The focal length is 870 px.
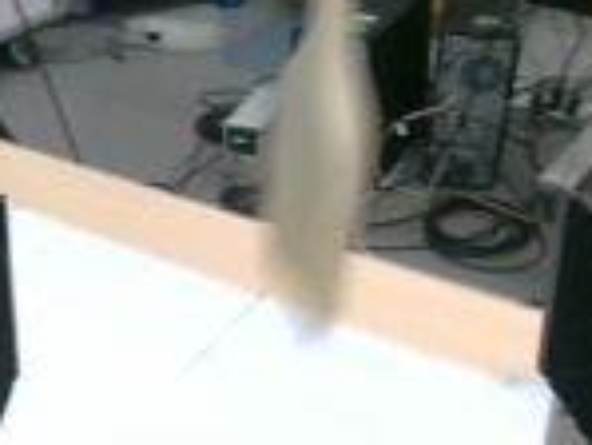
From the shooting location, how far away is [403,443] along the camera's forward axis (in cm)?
40.3

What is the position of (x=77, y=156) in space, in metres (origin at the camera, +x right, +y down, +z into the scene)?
(-0.549, -0.164, 2.113)

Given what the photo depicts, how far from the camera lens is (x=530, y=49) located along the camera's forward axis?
2576 millimetres

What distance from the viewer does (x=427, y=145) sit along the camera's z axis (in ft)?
6.24

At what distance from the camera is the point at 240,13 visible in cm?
304.5

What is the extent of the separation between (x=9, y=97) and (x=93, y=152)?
0.48 meters

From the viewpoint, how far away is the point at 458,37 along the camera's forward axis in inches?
70.04

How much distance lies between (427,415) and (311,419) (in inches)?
2.13

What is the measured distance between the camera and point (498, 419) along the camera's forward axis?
41.7 cm

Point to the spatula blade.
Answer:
[323, 180]

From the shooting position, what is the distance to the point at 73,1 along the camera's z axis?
3.02 meters

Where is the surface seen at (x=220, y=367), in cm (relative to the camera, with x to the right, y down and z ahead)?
(-4.0, 7.5, 44.5)

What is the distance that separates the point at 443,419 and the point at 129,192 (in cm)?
30.3

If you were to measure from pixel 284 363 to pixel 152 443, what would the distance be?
0.273 feet

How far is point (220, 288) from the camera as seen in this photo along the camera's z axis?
0.50 m
